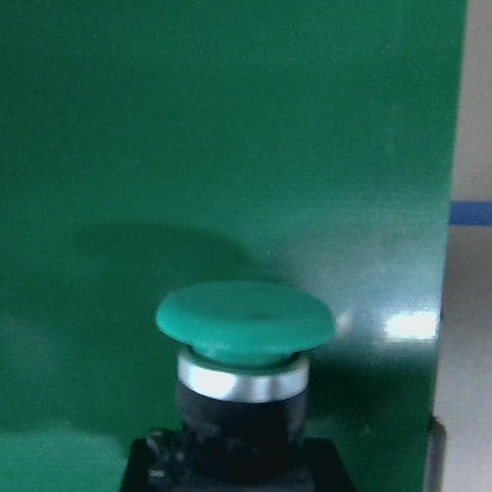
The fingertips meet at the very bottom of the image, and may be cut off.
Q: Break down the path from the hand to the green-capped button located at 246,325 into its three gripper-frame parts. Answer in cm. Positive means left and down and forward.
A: [+0.0, -4.5, -2.1]
